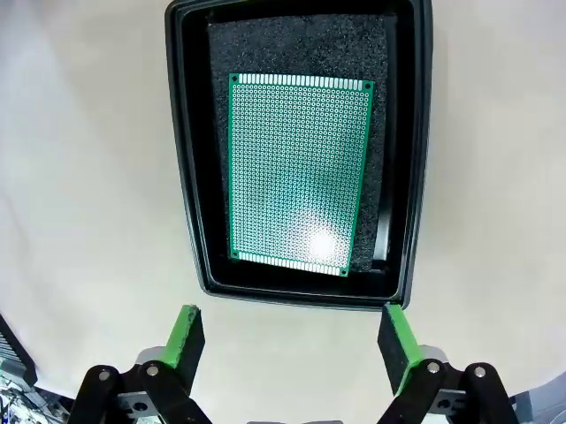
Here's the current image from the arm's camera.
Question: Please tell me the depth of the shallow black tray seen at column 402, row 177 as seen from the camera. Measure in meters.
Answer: 0.164 m, roughly.

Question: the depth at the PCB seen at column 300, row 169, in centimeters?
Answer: Its depth is about 18.0 cm.

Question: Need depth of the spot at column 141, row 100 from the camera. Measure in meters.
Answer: Around 0.193 m.

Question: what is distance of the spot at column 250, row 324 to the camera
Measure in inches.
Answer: That's 10.0 in.

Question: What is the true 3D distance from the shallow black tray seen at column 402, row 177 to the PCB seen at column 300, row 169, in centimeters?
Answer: 5.8 cm

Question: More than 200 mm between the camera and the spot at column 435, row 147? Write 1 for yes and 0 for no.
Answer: 0

